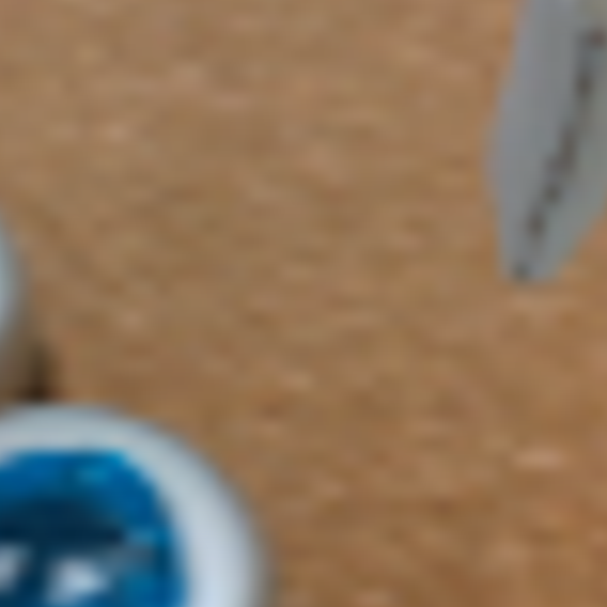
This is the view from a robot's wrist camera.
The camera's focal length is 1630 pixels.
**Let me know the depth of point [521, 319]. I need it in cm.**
Somewhere near 32.9 cm.

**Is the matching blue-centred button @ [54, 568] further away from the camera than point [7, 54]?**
no

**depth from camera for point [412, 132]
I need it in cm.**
It's about 36.5 cm away.

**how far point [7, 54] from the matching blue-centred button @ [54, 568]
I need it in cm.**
Roughly 18.1 cm in a straight line.

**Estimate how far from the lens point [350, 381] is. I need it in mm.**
I'd say 321 mm.

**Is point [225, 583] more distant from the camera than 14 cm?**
yes

